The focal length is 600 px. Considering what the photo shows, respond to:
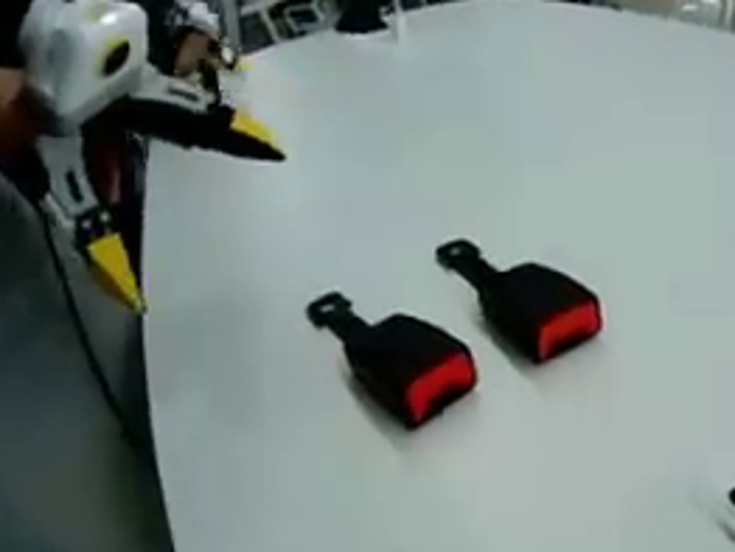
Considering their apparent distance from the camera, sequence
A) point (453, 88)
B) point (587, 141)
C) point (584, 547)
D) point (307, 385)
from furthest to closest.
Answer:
point (453, 88) > point (587, 141) > point (307, 385) > point (584, 547)

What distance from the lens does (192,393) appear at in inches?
15.26

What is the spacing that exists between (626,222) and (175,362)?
1.193 feet

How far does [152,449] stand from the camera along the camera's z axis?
0.37 m

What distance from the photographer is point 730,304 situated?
334 millimetres

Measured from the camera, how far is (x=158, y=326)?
47.0 cm

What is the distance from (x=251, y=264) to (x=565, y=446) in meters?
0.32

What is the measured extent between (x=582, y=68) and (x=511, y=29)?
0.41 m

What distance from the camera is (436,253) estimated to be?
1.472 feet

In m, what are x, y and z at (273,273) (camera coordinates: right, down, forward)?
(-0.079, -0.004, 0.492)

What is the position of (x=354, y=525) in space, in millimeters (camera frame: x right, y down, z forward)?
(-11, 117, 271)

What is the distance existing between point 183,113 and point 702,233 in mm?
393

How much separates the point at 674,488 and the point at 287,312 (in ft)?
0.96

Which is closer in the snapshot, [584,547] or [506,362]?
[584,547]

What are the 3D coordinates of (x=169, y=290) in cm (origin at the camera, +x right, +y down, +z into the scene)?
(-18.1, 0.6, 51.6)

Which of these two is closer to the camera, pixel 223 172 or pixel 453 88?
pixel 223 172

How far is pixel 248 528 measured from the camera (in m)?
0.29

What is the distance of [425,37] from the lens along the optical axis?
4.064 feet

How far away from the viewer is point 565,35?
1110 millimetres

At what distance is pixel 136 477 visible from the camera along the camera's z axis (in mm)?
367

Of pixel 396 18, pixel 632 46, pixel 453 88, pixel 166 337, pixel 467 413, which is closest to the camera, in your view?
pixel 467 413

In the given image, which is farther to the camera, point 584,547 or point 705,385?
point 705,385

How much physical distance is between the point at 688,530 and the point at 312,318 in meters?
0.28
